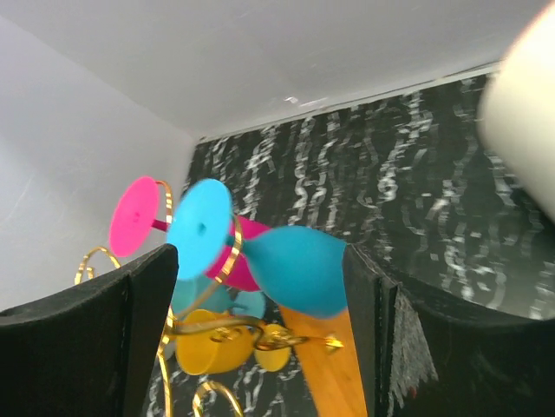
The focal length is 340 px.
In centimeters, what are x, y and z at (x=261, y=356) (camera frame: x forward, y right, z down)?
(57.4, -2.8, 24.4)

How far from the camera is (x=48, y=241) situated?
69.1 cm

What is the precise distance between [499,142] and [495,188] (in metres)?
0.163

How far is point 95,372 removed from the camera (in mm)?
78

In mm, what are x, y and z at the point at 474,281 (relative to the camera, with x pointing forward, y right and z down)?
(427, 248, 88)

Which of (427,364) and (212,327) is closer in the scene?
(427,364)

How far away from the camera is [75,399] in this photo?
7.1cm

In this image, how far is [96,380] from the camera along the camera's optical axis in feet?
0.256

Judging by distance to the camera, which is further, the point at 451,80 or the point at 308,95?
the point at 308,95

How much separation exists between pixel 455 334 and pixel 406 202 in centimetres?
48.8

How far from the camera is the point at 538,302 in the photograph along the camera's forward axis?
1.251ft

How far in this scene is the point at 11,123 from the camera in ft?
2.121

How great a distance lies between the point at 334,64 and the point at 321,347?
1.567ft

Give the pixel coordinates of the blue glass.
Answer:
(299,269)

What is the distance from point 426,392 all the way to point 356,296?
53 mm

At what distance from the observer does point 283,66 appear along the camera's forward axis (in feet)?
2.105

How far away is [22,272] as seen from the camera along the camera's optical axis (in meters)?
0.654

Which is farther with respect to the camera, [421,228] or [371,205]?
[371,205]
